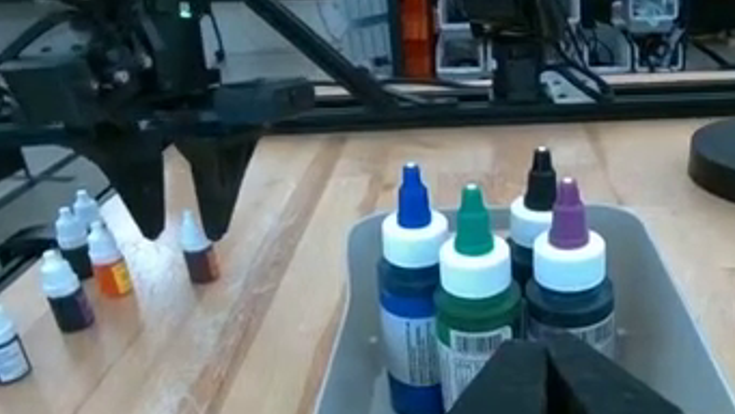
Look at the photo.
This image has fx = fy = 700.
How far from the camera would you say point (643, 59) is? Approximately 2132 millimetres
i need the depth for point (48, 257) Approximately 425 millimetres
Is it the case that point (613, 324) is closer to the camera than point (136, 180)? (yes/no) Yes
